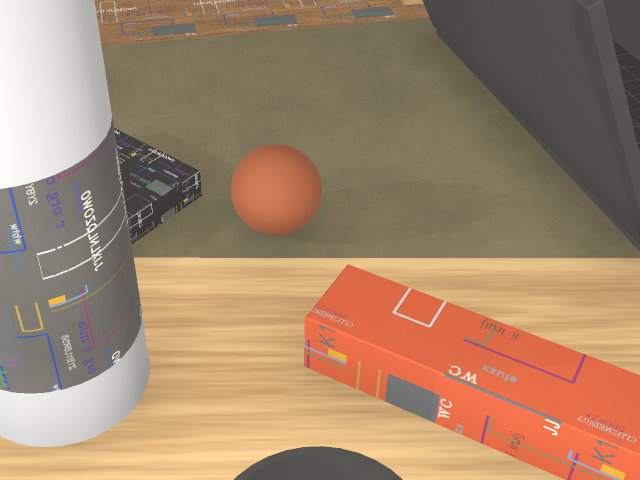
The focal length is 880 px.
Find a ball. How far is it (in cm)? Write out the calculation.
Position in the image: (276, 189)
Opposite edges: (276, 144), (276, 235)
Span in pixels = 235 - 144 = 91 px
True span ≈ 5.4 cm
Distance = focal length · true span / span in pixels = 880 · 5.4 / 91 = 52.2 cm
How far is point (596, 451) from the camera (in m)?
0.394
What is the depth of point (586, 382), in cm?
41.4
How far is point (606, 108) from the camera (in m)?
0.450
